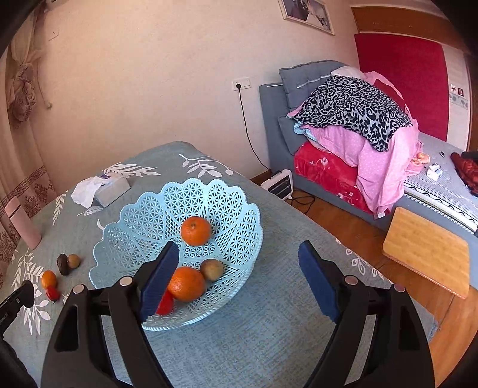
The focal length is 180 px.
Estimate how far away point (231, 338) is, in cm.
13.0
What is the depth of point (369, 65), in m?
2.02
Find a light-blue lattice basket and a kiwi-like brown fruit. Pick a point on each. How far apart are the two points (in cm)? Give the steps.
Light-blue lattice basket: at (143, 221), depth ≈ 25.6 cm
Kiwi-like brown fruit: at (211, 269), depth ≈ 18.0 cm
Gap in the image plane ≈ 12.3 cm
Depth gap = 25.6 - 18.0 = 7.6 cm
Straight-line distance = √(gap in the image plane² + depth gap²) = √(12.3² + 7.6²) = 14.5 cm
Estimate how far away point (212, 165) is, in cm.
42.3
